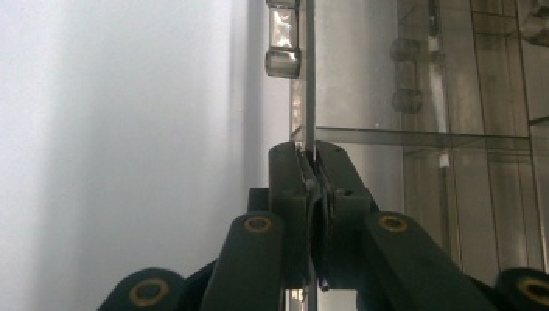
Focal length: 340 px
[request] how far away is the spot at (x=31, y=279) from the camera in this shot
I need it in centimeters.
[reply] That's 14cm.
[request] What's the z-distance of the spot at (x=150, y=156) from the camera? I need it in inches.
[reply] The camera is 6in from the spot at (x=150, y=156).
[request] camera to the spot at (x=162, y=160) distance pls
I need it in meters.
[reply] The depth is 0.16m.
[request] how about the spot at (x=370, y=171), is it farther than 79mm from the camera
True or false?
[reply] true
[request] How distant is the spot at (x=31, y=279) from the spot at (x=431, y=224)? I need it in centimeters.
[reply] Looks like 18cm.
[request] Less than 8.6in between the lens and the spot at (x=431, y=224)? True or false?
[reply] true
